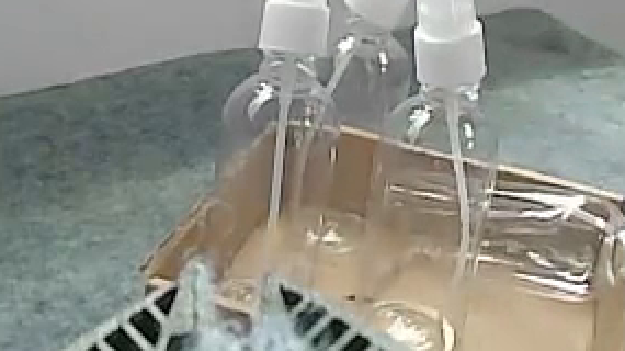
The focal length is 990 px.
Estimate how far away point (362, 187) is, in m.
0.442
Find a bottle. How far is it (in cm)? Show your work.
Position in the image: (437, 154)
Edges: (381, 142), (494, 157)
Span in the image = sqrt((494 - 381)**2 + (157 - 142)**2) = 114 px
Real span ~ 3.9 cm
Distance = focal length * real span / span in the image = 990 * 3.9 / 114 = 33.9 cm
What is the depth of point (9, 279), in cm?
38.7
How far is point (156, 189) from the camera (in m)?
0.462
